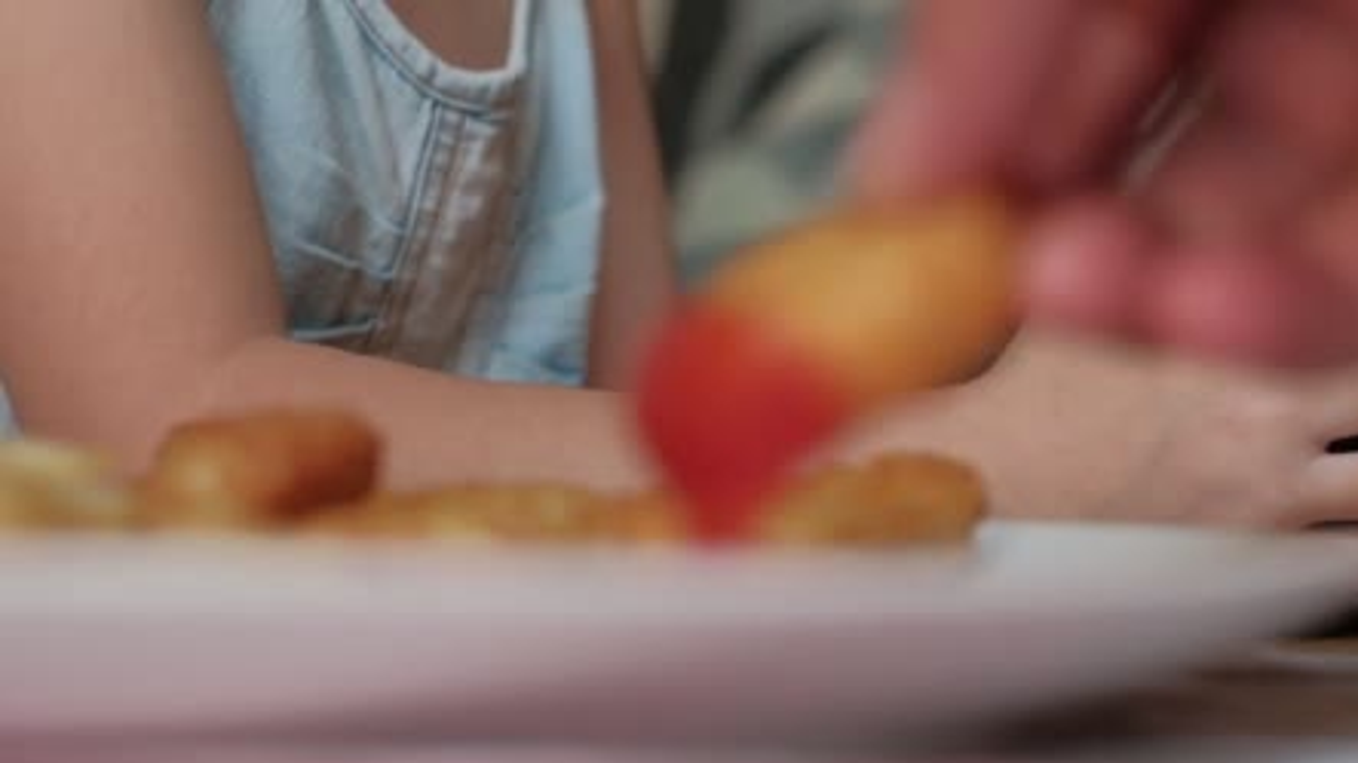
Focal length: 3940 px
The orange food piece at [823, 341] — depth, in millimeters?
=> That's 494 millimeters.
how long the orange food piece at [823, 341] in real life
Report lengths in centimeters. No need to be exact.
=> I'd guess 6 centimeters.
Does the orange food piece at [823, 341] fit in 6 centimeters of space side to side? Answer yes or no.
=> yes
